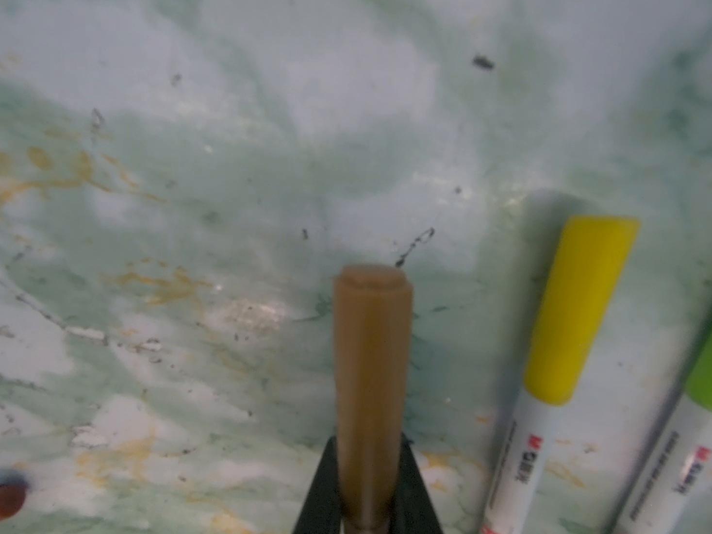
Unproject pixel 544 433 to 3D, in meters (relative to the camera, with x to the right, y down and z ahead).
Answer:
(0.046, 0.038, 0.078)

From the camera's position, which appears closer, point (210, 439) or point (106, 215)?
point (106, 215)

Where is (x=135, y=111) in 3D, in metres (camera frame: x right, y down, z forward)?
(-0.047, -0.031, 0.070)

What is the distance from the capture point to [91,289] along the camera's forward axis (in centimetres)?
8.4

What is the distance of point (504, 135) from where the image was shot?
0.068m

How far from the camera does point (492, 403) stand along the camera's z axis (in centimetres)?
9.0

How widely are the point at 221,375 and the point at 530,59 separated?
0.101 metres

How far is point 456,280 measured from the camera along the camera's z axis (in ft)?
0.258

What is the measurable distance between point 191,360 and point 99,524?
0.077 metres

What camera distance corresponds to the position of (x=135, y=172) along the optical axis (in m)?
0.074

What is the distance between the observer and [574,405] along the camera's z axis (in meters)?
0.089

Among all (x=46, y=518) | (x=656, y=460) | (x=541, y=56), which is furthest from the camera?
(x=46, y=518)

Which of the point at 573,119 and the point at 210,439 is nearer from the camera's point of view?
the point at 573,119

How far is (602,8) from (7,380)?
0.552 feet

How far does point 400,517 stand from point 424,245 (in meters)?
0.053

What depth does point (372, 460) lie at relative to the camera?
0.064 m

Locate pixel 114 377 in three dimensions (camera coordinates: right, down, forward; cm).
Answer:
(-6.8, 2.9, 9.3)

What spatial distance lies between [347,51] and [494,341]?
72 millimetres

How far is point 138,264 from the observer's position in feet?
0.267

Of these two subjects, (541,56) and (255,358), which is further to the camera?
(255,358)

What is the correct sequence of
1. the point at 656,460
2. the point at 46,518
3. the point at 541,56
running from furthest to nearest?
1. the point at 46,518
2. the point at 656,460
3. the point at 541,56

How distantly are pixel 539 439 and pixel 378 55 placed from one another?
9.0 centimetres

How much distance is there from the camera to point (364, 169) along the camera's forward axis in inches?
2.81
